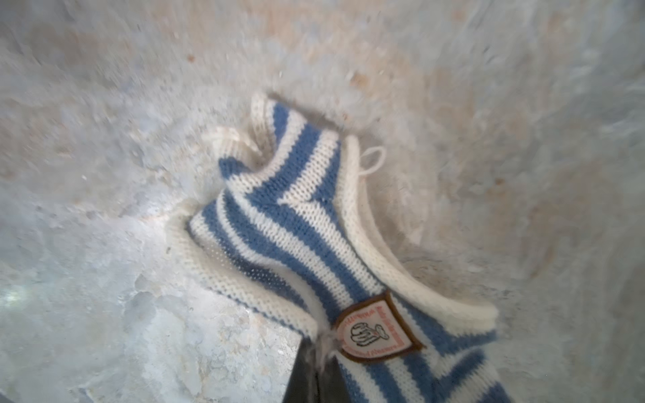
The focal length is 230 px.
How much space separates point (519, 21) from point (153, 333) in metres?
0.253

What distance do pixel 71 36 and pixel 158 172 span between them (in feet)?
0.246

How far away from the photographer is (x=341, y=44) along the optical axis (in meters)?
0.117

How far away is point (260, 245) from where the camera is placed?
108 millimetres

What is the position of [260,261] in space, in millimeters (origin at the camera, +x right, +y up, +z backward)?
(-24, -20, -109)

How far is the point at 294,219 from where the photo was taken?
104mm

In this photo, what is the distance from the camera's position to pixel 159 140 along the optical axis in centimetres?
12.1

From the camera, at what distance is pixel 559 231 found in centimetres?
12.8

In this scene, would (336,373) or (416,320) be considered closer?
(336,373)

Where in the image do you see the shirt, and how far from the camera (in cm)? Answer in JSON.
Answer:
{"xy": [296, 216], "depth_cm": 10.4}

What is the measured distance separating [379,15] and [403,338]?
0.153 metres

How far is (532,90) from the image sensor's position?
120mm

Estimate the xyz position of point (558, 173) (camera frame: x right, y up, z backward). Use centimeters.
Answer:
(13.6, 2.3, -12.5)

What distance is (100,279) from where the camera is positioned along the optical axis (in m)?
0.128

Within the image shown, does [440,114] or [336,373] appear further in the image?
[440,114]

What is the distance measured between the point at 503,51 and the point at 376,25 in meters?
0.068

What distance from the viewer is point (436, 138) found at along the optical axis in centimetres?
12.2

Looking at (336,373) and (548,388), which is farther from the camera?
(548,388)
